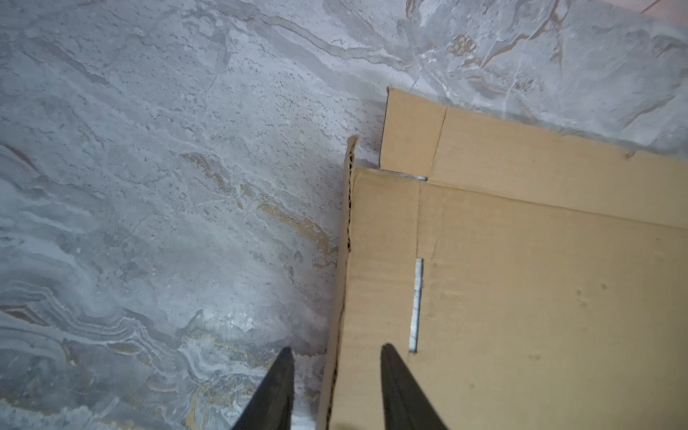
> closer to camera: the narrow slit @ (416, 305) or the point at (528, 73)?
the narrow slit @ (416, 305)
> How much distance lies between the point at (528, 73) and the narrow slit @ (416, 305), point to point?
approx. 19.6cm
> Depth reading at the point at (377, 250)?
approx. 16.1cm
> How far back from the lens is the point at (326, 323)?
approx. 15.3cm
